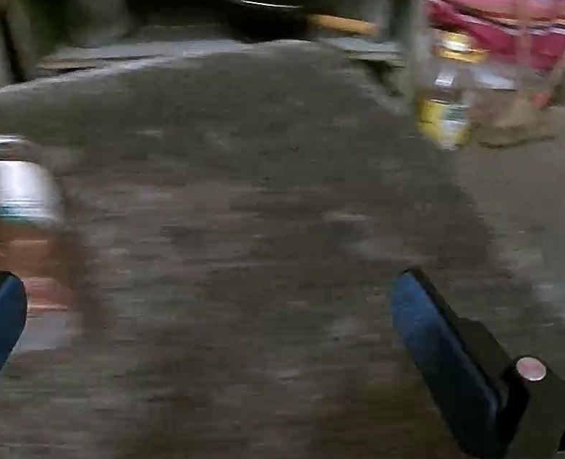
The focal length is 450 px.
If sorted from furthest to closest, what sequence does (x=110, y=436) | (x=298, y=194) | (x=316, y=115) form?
(x=316, y=115) > (x=298, y=194) > (x=110, y=436)

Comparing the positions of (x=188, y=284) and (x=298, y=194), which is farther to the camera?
(x=298, y=194)

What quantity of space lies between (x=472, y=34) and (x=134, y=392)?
52.89 inches

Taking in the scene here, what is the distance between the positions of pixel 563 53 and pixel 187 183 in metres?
1.527

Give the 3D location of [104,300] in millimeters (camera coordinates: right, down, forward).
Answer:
(-93, 40, 224)

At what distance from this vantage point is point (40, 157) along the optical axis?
29.9 cm

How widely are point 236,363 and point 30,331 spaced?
9.6 centimetres

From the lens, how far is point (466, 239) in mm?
266

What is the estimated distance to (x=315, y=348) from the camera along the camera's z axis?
217 mm

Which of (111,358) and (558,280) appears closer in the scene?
(111,358)

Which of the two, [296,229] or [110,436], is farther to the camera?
[296,229]

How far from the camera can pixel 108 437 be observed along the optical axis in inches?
6.88

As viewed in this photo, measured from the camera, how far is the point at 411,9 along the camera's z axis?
0.707 m

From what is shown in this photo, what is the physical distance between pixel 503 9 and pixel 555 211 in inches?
24.15

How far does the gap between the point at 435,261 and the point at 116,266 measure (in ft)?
0.602

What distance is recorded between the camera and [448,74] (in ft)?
3.296

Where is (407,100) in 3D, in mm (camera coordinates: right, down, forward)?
(253, -243, 834)

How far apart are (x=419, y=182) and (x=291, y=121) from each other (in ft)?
0.368

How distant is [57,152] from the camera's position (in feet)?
0.997

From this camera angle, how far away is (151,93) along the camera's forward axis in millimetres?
362

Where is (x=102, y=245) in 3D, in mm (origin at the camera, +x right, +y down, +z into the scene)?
(-105, 12, 250)

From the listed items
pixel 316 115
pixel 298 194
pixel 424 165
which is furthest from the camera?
pixel 316 115

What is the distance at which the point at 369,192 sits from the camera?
0.961ft
